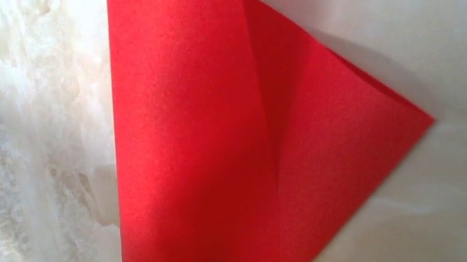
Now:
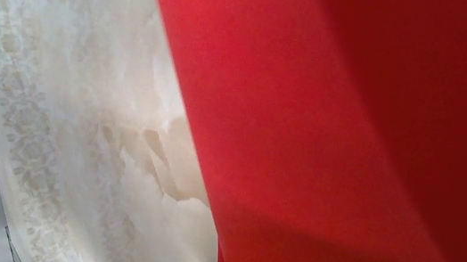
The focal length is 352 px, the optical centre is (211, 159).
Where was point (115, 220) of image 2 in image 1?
[62, 241]
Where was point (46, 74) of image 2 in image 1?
[2, 117]
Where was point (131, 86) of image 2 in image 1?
[67, 140]
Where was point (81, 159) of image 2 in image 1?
[34, 190]
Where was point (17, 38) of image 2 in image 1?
out of view
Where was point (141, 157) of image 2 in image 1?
[77, 192]
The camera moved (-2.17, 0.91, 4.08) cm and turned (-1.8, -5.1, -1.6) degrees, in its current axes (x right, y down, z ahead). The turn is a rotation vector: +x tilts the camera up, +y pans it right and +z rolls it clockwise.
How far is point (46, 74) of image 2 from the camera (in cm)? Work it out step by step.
Match in image 1: (2, 117)
Lens distortion: small
Corrected for the turn = (2, 117) rotated by (1.8, 5.1, 1.6) degrees = (43, 103)
Parallax in y = 103 - 74 = 29 px
Pixels from centre = 103 - 159 = -56 px
Depth = (focal length * move down - pixels from centre * move ahead) / parallax = (352 * 0.91 - (-56) * 4.08) / 29 = (320.32 - (-228.48)) / 29 = 548.8 / 29 = 18.9 cm
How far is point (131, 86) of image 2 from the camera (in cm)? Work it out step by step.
Match in image 1: (67, 140)
Lens distortion: small
Corrected for the turn = (67, 140) rotated by (1.8, 5.1, 1.6) degrees = (103, 126)
Parallax in y = 126 - 86 = 40 px
Pixels from centre = 126 - 159 = -33 px
Depth = (focal length * move down - pixels from centre * move ahead) / parallax = (352 * 0.91 - (-33) * 4.08) / 40 = (320.32 - (-134.64)) / 40 = 454.96 / 40 = 11.4 cm
